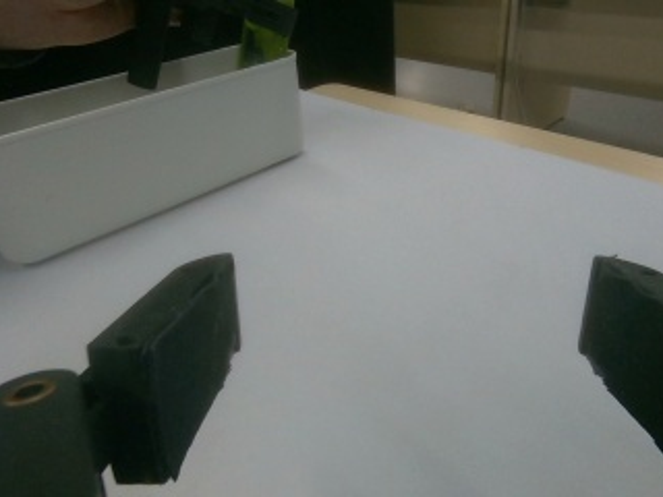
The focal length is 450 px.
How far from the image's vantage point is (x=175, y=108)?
0.36 meters

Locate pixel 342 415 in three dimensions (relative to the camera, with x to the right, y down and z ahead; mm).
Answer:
(6, 79, 214)

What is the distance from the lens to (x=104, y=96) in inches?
16.80

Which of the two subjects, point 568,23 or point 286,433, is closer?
point 286,433

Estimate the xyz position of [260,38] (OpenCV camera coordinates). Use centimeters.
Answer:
(-6.4, -19.2, 41.5)

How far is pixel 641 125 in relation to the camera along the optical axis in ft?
6.57

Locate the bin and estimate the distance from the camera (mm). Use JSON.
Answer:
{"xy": [125, 156], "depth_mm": 352}

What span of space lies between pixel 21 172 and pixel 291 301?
0.665ft

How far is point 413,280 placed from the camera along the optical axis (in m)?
0.28

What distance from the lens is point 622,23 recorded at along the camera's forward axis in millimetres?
1330

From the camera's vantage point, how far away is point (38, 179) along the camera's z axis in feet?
1.06

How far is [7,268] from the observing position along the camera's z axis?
13.90 inches

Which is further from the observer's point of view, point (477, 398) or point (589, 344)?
point (477, 398)

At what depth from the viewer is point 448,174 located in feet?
1.28

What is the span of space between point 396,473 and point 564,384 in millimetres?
93

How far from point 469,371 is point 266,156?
285 millimetres

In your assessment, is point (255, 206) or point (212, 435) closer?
point (212, 435)

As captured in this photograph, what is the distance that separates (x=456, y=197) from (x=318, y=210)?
11.3 centimetres
